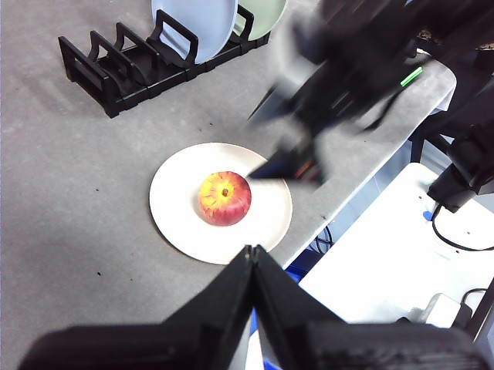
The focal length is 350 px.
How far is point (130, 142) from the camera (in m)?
0.54
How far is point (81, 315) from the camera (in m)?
0.39
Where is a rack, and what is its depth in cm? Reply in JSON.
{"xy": [133, 75], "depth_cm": 56.3}
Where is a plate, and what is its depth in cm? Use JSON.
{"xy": [213, 244], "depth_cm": 46.2}
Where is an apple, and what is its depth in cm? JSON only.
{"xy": [225, 196], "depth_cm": 45.7}
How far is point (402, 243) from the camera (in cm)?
53.0
